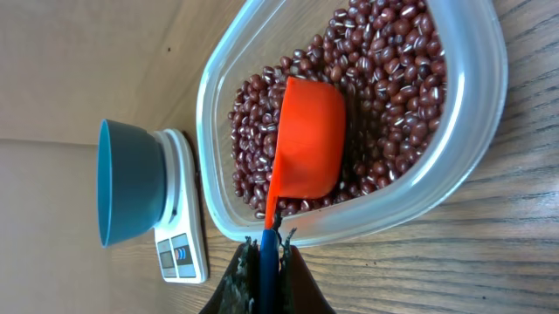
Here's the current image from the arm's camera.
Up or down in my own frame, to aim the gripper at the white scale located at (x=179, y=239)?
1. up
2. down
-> 2
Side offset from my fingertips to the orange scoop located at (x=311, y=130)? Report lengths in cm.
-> right: 1.5 centimetres
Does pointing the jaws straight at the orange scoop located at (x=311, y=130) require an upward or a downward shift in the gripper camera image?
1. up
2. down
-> 1
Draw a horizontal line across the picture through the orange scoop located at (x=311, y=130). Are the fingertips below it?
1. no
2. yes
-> 2
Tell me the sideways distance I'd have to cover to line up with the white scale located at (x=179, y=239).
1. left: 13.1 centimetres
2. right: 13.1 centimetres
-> 1
